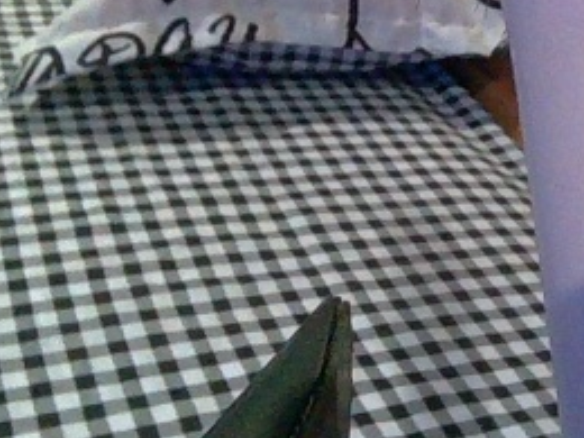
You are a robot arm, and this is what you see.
From the lens, pixel (403, 236) is about 0.62 meters away.
In this image, pixel (79, 10) is behind pixel (578, 340) by roughly 0.59 meters.
The distance from the camera to pixel (3, 279) is 0.54 meters.
Straight-line distance, pixel (95, 430) to pixel (7, 266): 0.13 meters.
